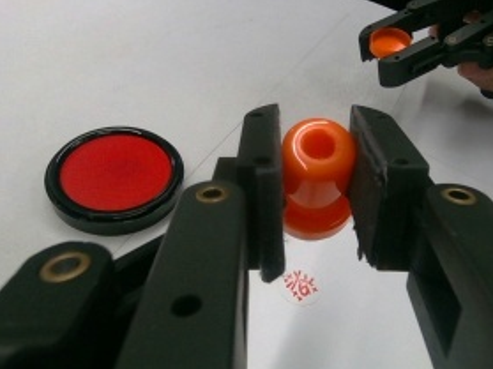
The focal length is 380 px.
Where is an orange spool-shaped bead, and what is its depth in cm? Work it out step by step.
Location: (317, 142)
Edges: (318, 119), (318, 239)
Size in pixels = 239 - 119 = 120 px
Actual size ~ 3.2 cm
Distance from the camera = focal length * actual size / size in pixels = 380 * 3.2 / 120 = 10.1 cm
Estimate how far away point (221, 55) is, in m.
0.323
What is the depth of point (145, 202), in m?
0.193
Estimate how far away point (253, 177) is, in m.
0.078
